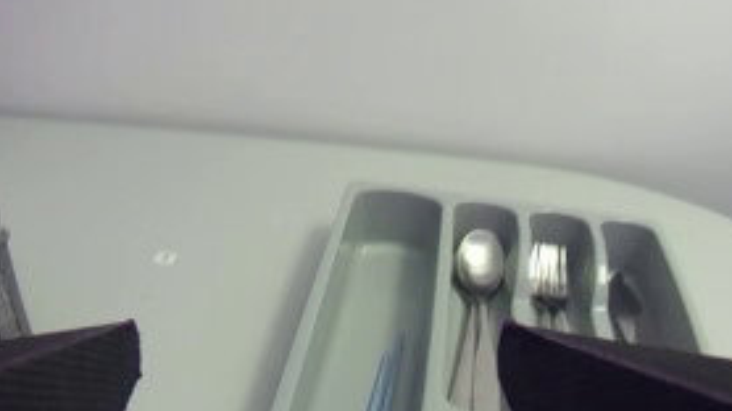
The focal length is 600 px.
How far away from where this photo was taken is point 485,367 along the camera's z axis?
411 mm

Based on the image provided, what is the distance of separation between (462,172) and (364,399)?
361 millimetres

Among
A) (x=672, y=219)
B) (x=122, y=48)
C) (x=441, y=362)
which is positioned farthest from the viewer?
(x=122, y=48)

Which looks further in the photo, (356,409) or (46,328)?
(46,328)

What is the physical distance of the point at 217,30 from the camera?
2.220 ft

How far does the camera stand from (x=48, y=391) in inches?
2.68

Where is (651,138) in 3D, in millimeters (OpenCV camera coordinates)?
(362, -82, 695)

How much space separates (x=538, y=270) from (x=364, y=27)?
341 millimetres

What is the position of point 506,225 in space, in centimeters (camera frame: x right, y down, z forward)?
(12.0, 1.7, 50.2)

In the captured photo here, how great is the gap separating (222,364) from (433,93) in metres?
0.422

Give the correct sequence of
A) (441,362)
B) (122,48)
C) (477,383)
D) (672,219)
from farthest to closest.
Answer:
1. (122,48)
2. (672,219)
3. (477,383)
4. (441,362)

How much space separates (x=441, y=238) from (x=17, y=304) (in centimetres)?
30.8

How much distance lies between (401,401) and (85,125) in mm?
584

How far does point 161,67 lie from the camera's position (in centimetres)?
70.4

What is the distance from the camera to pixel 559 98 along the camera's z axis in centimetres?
68.2

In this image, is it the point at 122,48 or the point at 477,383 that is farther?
the point at 122,48

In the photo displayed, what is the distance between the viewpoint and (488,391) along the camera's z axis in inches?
15.44

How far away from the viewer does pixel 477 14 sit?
642 millimetres

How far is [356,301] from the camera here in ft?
1.555

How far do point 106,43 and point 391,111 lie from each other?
37.1 centimetres

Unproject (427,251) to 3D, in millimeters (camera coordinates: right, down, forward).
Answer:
(54, 40, 519)

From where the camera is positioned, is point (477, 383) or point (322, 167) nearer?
point (477, 383)

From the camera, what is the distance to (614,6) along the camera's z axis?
620 mm
